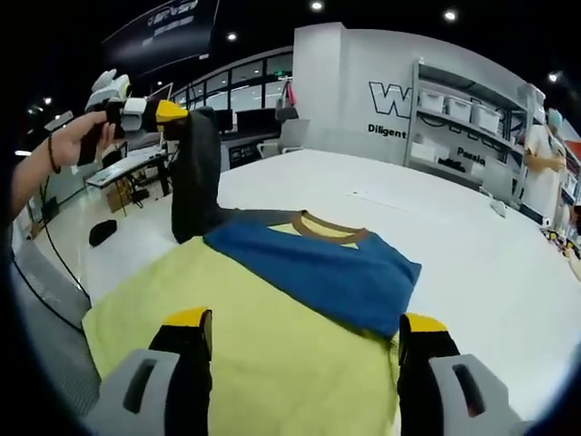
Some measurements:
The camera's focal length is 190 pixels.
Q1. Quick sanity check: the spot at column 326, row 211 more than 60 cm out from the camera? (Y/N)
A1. N

